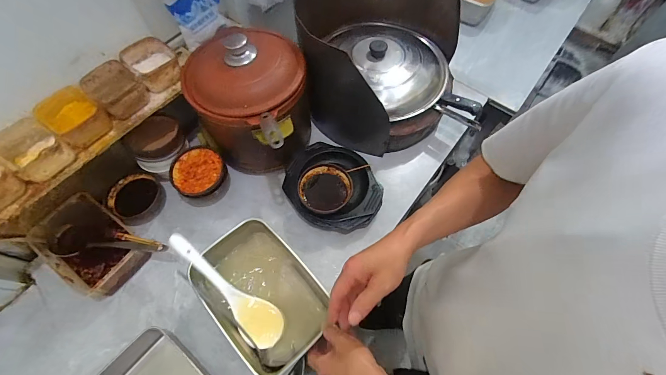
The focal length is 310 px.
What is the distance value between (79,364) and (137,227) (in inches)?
10.47

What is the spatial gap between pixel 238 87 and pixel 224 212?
0.309 m

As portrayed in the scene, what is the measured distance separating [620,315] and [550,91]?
85.07 inches

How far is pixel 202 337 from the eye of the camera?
1.951 ft

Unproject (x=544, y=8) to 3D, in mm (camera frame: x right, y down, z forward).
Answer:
(732, -620, 1061)

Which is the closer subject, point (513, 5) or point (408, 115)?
point (408, 115)

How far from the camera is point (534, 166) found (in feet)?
1.247

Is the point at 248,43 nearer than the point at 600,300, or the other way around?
the point at 600,300

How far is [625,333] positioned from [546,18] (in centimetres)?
124.0

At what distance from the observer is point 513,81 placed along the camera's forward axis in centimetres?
90.9

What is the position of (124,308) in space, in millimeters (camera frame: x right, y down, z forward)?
(-417, 243, 614)

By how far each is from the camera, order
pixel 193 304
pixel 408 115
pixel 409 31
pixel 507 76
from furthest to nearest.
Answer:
pixel 507 76, pixel 409 31, pixel 408 115, pixel 193 304

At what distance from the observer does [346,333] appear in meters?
0.455

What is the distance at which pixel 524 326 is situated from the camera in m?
0.255

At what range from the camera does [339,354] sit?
1.440 ft

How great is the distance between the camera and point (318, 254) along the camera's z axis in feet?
2.181

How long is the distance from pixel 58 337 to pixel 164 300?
0.647 ft

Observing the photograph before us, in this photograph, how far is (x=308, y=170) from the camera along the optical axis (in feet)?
2.185

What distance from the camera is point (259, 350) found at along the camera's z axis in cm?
54.6

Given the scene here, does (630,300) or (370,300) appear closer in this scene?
(630,300)

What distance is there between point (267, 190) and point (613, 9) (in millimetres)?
2570

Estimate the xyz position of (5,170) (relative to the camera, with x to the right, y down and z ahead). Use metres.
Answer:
(-0.492, -0.025, 0.459)

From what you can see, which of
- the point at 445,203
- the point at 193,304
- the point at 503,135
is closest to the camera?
the point at 503,135
